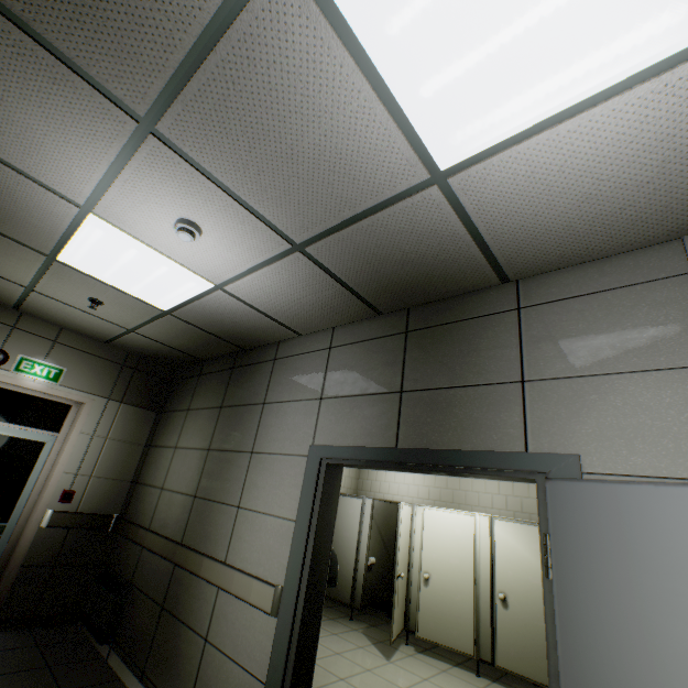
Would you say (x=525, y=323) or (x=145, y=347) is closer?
(x=525, y=323)

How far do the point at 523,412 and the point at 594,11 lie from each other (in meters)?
1.67

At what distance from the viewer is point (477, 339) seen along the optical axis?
2.34 meters

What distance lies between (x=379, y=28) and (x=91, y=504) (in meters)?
5.64

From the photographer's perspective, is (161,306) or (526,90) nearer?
(526,90)

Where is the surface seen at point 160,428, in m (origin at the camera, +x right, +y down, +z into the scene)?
(-2.60, 1.20, 4.94)

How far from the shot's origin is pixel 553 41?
118 cm

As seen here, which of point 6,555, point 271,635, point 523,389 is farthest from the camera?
point 6,555

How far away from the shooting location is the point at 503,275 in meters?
2.31

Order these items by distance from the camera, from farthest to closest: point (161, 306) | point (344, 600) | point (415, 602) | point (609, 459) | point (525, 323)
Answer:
point (344, 600) → point (415, 602) → point (161, 306) → point (525, 323) → point (609, 459)

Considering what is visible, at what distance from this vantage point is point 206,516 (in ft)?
11.3

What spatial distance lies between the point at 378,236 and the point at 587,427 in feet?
4.95

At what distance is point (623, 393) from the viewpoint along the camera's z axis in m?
1.72

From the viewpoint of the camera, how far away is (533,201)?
1.75 meters

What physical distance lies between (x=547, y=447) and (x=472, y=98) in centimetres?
165

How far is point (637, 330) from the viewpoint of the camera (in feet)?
5.86

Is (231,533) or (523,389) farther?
(231,533)

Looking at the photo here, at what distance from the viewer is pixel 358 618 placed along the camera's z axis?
614 centimetres

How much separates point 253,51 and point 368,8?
45 cm

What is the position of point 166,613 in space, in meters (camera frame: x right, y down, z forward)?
(-1.65, 2.50, 3.23)

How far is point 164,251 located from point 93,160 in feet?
2.50

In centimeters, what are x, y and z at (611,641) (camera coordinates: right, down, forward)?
(98, 109, 130)

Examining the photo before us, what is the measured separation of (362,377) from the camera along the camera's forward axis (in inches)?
113
